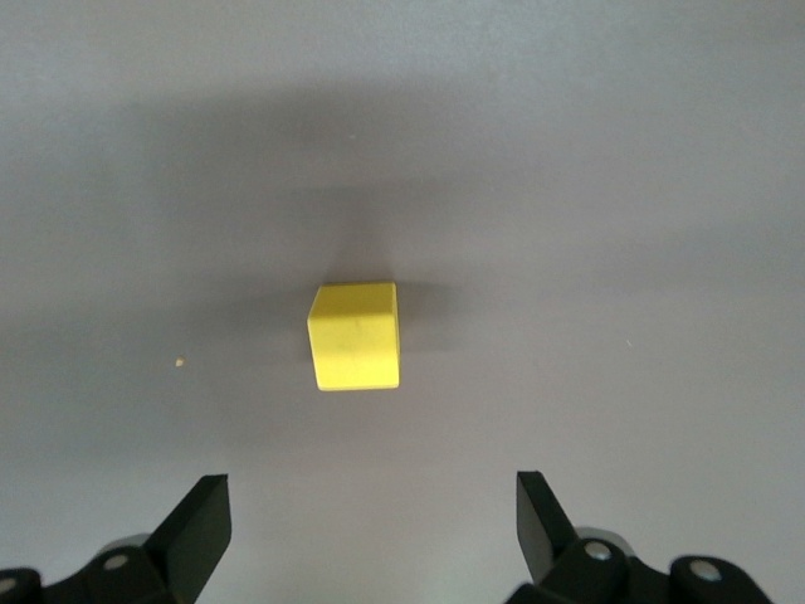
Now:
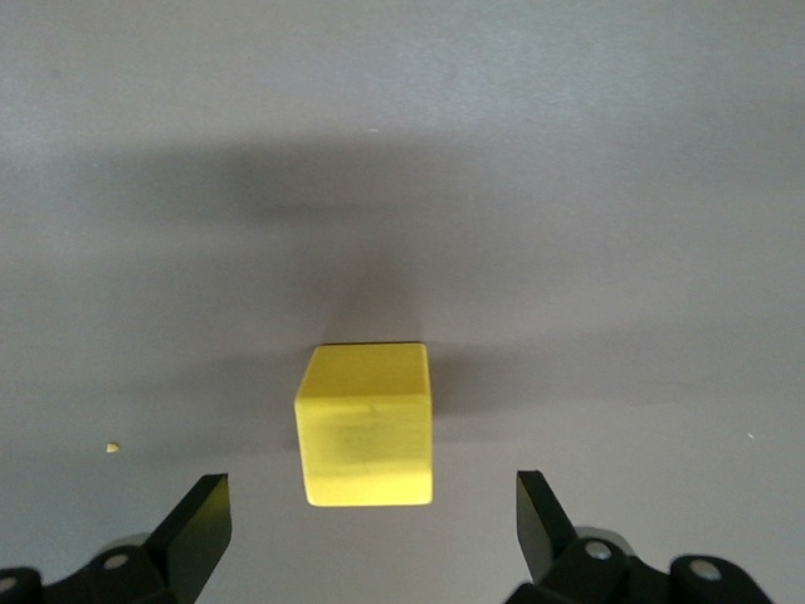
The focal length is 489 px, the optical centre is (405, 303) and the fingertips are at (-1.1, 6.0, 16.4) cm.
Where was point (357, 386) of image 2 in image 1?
[348, 307]
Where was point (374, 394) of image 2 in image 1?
[359, 313]
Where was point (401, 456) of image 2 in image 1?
[378, 355]
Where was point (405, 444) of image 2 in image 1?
[380, 348]
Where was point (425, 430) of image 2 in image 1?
[393, 338]
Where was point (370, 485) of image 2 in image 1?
[358, 375]
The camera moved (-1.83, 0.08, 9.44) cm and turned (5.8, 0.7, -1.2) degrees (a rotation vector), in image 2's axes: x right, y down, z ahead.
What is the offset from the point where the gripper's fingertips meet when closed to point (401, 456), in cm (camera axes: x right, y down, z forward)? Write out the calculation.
Same point in image 1: (378, 355)
Lens distortion: small
Without the rotation = (378, 355) rotated by (-5.8, -0.7, 1.2) degrees = (370, 405)
Disparity in y = 405 − 456 = -51 px
Pixels from centre = 405 − 303 = 102 px
Depth = (focal length × move down − pixels from centre × move ahead) ÷ disparity = (489 × 0.08 − 102 × 9.44) ÷ (-51) = (39.12 − 962.88) ÷ (-51) = -923.76 ÷ (-51) = 18.1 cm
Right of the camera = (x − centre x) × depth ÷ focal length = (401 − 405) × 18.1 ÷ 489 = -0.1 cm
Down from the camera = (y − centre y) × depth ÷ focal length = (456 − 303) × 18.1 ÷ 489 = 5.7 cm
Offset = (right, down, depth) − fingertips = (-0.1, 5.7, 18.1) − (-1.1, 6.0, 16.4) = (1.0, -0.3, 1.7) cm
Between the fingers? no
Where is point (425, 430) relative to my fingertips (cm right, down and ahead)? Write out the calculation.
Same point in image 1: (393, 338)
Lens distortion: small
Without the rotation = (393, 338) rotated by (-5.8, -0.7, 1.2) degrees = (386, 388)
Disparity in y = 388 − 430 = -42 px
Pixels from centre = 388 − 303 = 85 px
Depth = (focal length × move down − pixels from centre × move ahead) ÷ disparity = (489 × 0.08 − 85 × 9.44) ÷ (-42) = (39.12 − 802.4) ÷ (-42) = -763.28 ÷ (-42) = 18.2 cm
Right of the camera = (x − centre x) × depth ÷ focal length = (425 − 405) × 18.2 ÷ 489 = 0.7 cm
Down from the camera = (y − centre y) × depth ÷ focal length = (430 − 303) × 18.2 ÷ 489 = 4.7 cm
Offset = (right, down, depth) − fingertips = (0.7, 4.7, 18.2) − (-1.1, 6.0, 16.4) = (1.8, -1.3, 1.8) cm
Between the fingers? no
